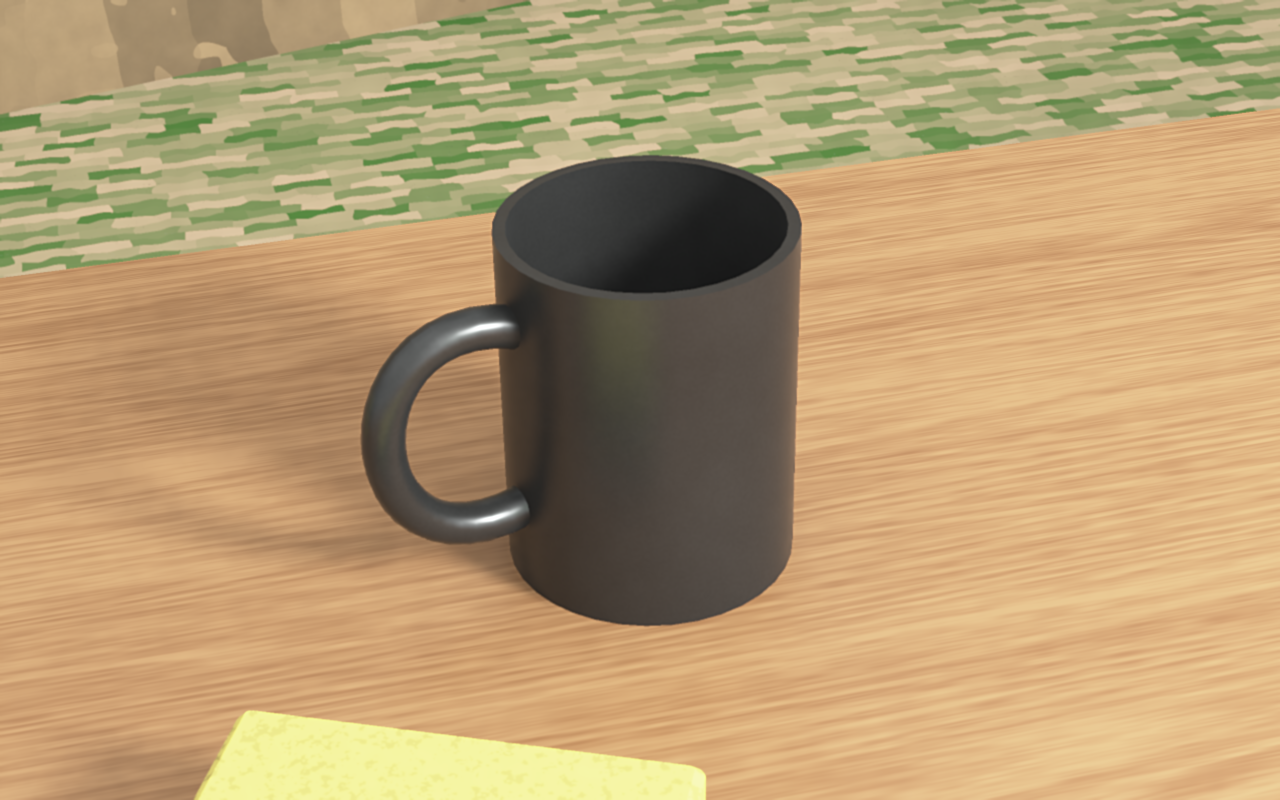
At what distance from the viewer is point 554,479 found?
0.483 metres

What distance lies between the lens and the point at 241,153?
2527mm

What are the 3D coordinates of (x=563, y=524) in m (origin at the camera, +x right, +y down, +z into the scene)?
(-0.017, 0.028, 0.488)

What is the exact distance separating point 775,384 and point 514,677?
0.088m

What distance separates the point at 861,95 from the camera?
8.659 ft

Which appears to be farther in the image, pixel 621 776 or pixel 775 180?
pixel 775 180

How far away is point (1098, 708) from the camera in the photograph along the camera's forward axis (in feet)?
1.541

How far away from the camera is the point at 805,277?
634 mm

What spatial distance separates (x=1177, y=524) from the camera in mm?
527

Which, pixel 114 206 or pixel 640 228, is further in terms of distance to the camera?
pixel 114 206

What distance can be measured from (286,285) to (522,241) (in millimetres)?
159

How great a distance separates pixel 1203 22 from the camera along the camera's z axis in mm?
2817

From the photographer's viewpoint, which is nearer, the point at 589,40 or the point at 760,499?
the point at 760,499

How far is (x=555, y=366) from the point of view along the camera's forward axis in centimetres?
46.6

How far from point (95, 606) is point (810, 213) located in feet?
0.873

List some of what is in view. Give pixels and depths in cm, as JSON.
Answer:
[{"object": "mug", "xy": [624, 390], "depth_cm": 46.2}]

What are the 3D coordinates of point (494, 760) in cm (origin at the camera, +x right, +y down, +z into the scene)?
(-2.8, 7.0, 41.7)

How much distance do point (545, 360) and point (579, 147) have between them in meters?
2.081
